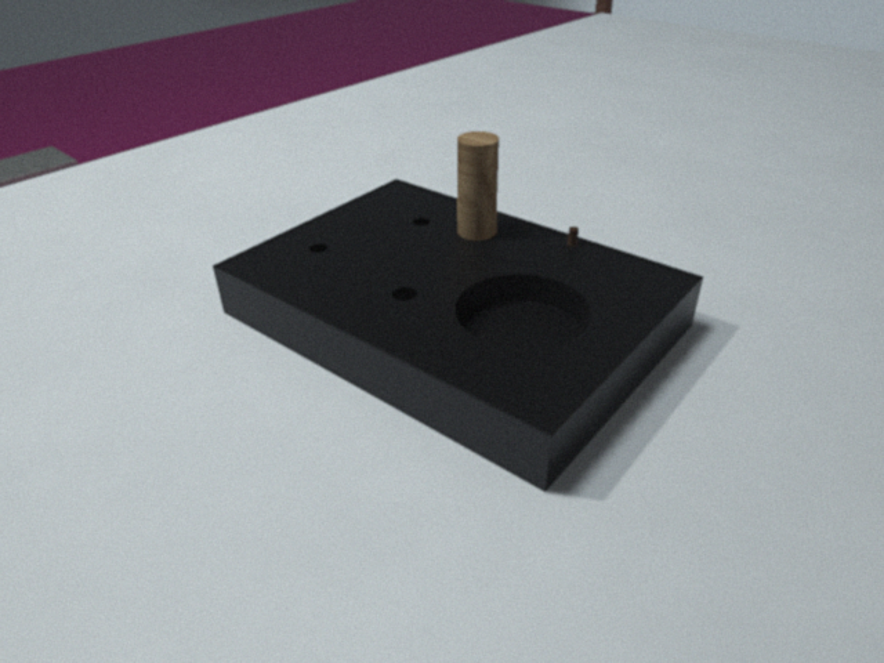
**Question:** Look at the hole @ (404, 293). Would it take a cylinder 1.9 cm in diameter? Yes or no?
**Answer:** No.

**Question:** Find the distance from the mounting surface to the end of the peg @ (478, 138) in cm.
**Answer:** 4.5

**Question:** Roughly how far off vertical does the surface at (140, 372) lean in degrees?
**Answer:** 90

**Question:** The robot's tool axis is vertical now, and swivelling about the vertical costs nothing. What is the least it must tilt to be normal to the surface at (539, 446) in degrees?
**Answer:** 90

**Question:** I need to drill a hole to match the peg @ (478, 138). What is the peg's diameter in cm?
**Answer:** 1.8

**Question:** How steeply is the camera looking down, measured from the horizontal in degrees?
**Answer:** 35

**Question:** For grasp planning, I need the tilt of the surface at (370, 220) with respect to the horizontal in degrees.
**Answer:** 0

